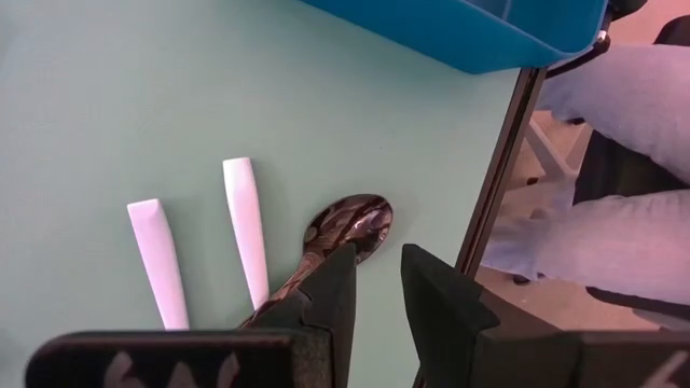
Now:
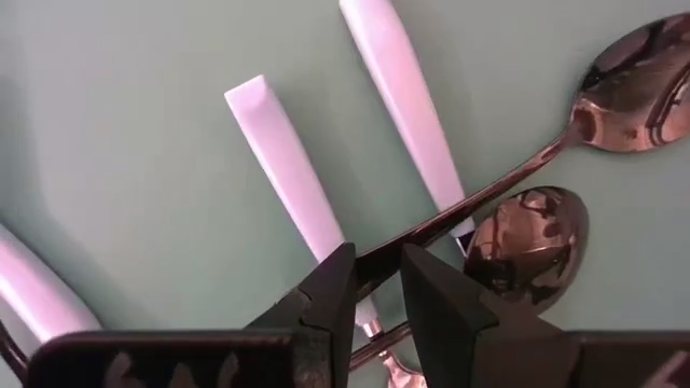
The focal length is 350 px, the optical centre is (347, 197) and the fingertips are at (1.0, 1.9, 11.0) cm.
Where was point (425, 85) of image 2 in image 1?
[259, 218]
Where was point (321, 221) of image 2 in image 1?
[176, 304]
